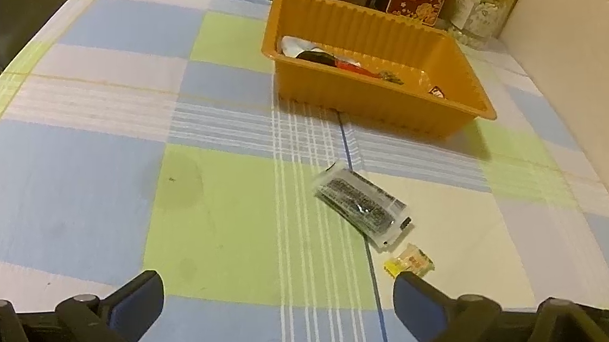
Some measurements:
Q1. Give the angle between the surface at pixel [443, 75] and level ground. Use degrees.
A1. Approximately 79 degrees

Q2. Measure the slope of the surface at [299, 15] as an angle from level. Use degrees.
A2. Approximately 73 degrees

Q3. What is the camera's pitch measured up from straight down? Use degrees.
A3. Approximately 47 degrees

